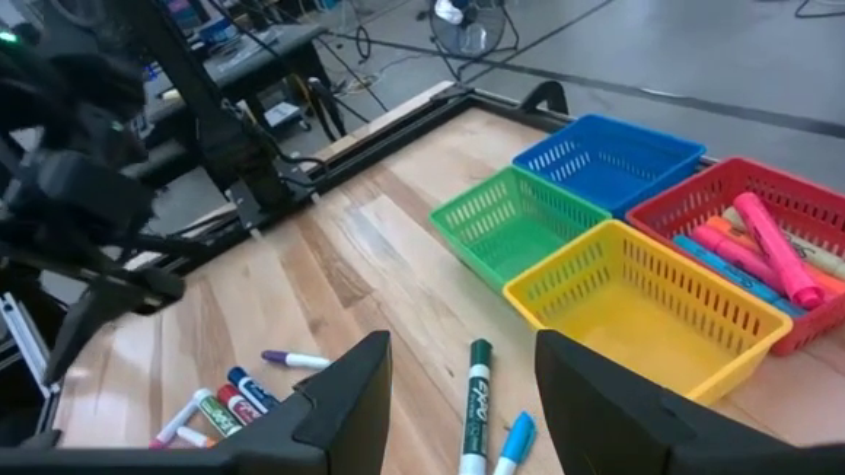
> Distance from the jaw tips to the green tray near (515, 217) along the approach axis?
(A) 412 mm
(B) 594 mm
A
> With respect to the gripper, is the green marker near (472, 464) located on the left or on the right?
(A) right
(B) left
A
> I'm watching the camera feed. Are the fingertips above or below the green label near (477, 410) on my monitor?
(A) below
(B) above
B
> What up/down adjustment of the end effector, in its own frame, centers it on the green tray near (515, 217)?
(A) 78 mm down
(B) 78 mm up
A
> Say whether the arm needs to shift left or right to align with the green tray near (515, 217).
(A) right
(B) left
A
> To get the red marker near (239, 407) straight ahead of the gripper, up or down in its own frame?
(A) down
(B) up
A
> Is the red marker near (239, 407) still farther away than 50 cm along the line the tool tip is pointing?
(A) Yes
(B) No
B
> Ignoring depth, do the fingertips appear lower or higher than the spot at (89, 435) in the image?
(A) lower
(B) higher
B
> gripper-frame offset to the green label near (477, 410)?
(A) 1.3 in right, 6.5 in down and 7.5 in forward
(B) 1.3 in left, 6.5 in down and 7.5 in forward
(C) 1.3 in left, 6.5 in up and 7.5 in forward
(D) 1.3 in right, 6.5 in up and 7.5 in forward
A
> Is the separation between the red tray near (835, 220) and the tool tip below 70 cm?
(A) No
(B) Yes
B
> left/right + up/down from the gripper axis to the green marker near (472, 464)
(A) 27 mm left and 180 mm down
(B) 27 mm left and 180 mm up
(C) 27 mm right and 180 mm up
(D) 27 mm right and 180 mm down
D
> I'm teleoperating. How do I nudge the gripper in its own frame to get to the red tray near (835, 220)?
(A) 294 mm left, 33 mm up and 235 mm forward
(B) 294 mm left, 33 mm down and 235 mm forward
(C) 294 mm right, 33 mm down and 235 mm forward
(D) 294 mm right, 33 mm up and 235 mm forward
C
